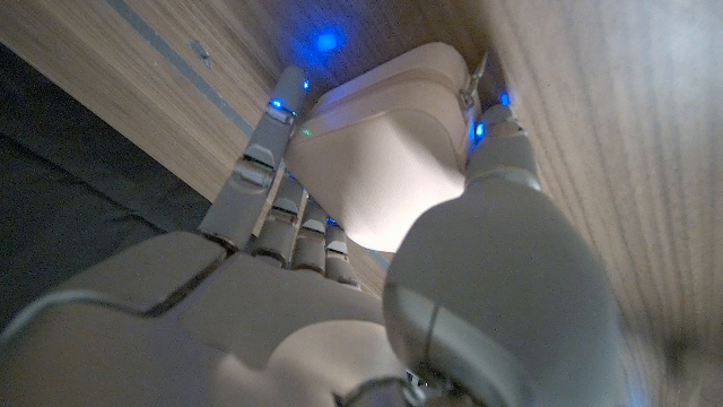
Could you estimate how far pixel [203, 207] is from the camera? 486 millimeters
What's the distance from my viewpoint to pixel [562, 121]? 113 millimeters
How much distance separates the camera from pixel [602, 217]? 141 millimeters
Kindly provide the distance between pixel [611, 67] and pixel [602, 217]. 84 millimeters
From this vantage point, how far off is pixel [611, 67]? 93 millimeters
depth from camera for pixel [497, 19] 96 millimeters
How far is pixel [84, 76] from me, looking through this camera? 274 millimeters
